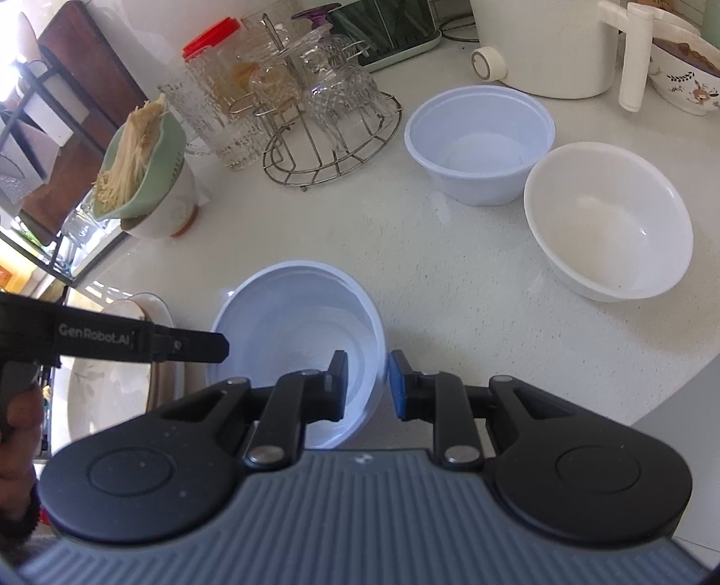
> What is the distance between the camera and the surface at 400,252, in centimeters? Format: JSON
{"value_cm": 25}
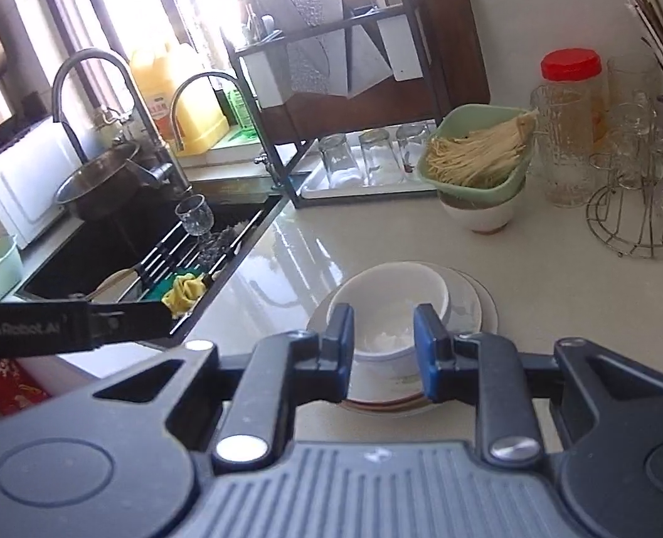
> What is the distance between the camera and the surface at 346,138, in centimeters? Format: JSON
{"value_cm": 77}
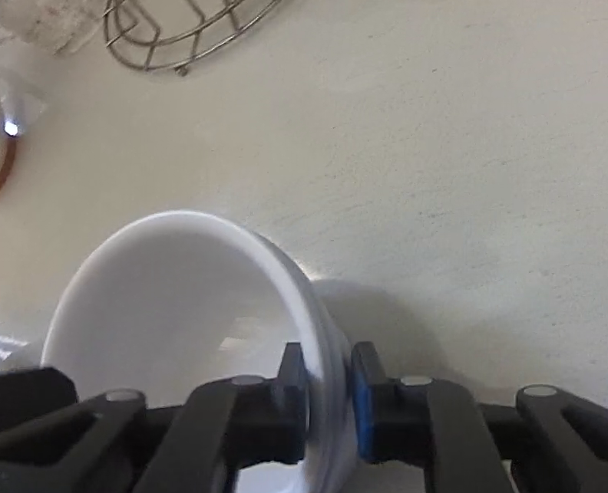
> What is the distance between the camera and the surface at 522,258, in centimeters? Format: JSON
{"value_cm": 17}
